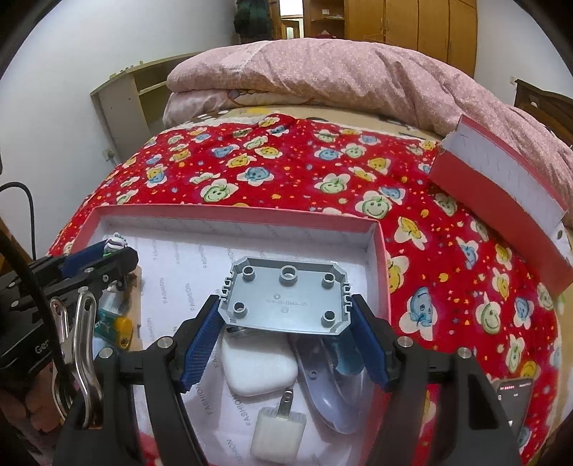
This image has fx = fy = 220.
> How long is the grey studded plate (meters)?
0.069 meters.
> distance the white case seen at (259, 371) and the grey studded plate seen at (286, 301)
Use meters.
0.042 meters.
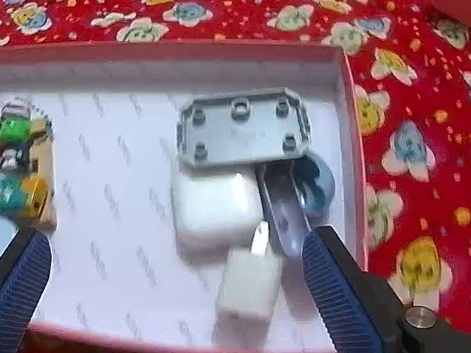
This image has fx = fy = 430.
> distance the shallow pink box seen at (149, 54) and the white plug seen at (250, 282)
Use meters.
0.158 meters.
